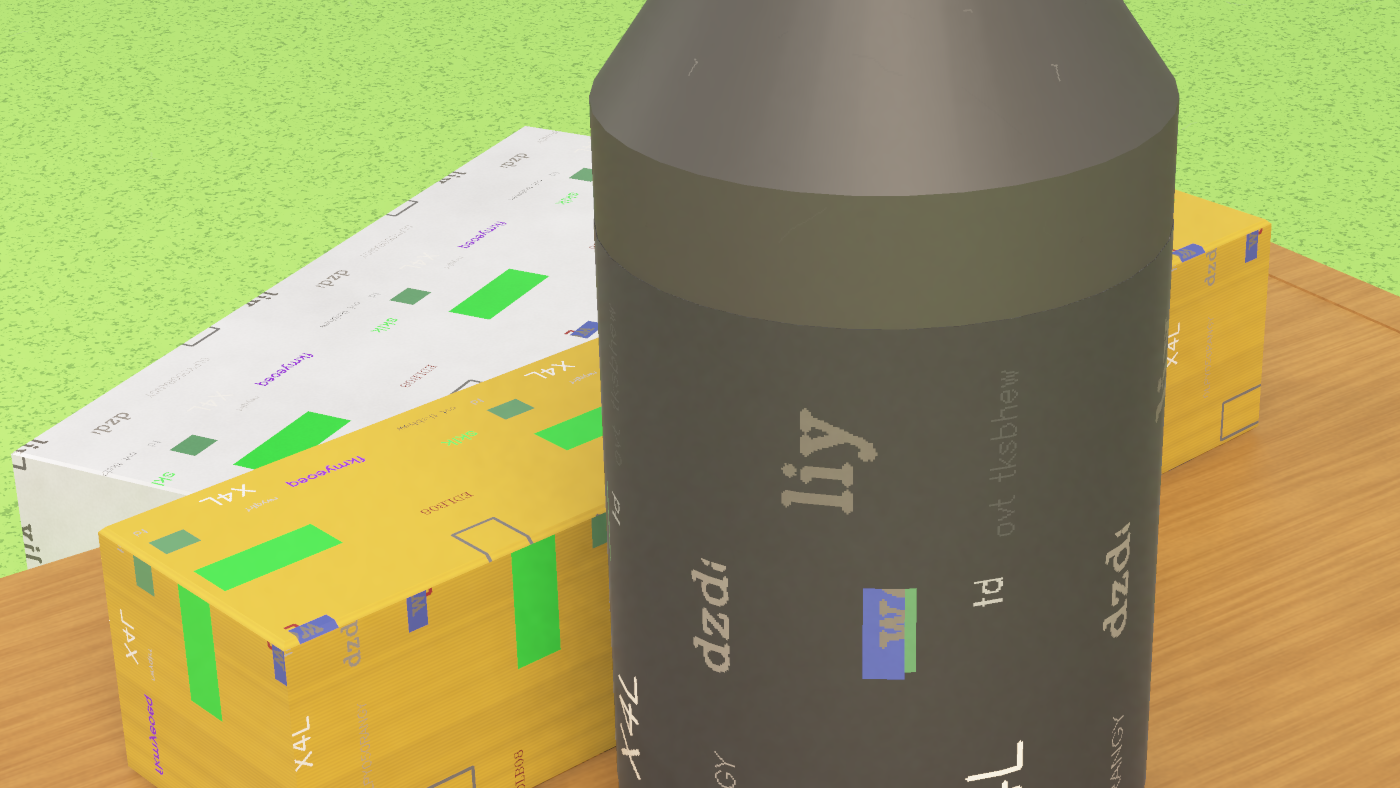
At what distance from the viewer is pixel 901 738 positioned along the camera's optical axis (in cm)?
32.3

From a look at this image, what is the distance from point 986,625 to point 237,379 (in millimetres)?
553

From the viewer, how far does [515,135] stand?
3.358 ft

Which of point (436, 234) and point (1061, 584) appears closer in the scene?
point (1061, 584)

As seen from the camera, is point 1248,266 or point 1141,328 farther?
point 1248,266

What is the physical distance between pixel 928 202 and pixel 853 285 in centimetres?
1.2

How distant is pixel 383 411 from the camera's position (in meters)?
0.82

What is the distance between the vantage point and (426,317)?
881 mm

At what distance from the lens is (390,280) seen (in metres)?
0.91

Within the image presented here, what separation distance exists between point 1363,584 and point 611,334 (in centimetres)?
15.7

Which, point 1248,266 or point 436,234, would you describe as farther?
point 436,234

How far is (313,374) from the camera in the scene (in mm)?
846

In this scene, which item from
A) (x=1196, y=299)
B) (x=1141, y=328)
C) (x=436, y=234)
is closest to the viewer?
(x=1141, y=328)

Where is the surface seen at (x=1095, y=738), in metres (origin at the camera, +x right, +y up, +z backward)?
(0.046, -0.040, -0.335)

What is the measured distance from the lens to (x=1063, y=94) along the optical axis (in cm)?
30.1

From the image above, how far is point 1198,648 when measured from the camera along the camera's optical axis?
1.365 feet

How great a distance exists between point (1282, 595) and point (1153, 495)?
103mm

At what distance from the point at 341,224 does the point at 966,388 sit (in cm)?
81.1

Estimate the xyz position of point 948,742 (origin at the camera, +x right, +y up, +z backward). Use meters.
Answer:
(0.028, -0.039, -0.324)

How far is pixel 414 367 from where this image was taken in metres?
0.85

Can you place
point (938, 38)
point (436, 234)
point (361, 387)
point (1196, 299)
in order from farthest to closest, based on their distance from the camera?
point (436, 234)
point (361, 387)
point (1196, 299)
point (938, 38)

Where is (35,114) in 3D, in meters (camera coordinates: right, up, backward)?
(-0.281, 0.118, -1.216)

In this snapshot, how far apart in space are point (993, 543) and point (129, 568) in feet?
0.40
